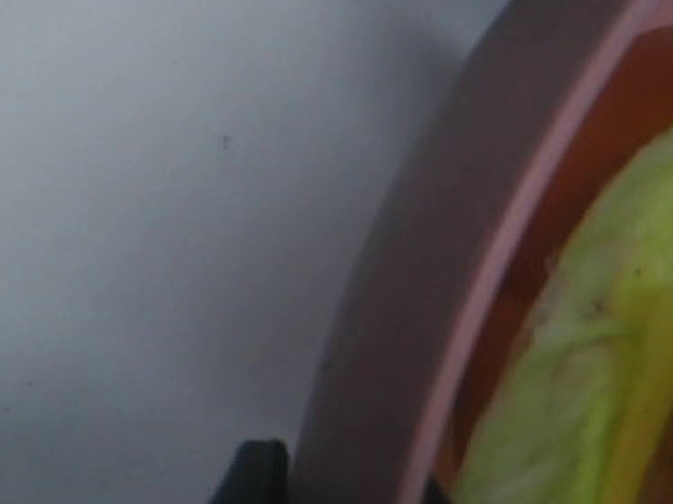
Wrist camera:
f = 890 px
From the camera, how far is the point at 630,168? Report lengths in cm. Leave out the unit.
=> 11.6
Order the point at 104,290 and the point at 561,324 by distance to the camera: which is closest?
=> point at 561,324
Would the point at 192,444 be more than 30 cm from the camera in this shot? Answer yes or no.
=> no
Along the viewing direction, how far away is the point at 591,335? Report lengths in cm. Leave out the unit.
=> 11.7
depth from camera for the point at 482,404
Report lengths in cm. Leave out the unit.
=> 11.5
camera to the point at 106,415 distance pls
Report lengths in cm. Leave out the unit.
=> 22.5
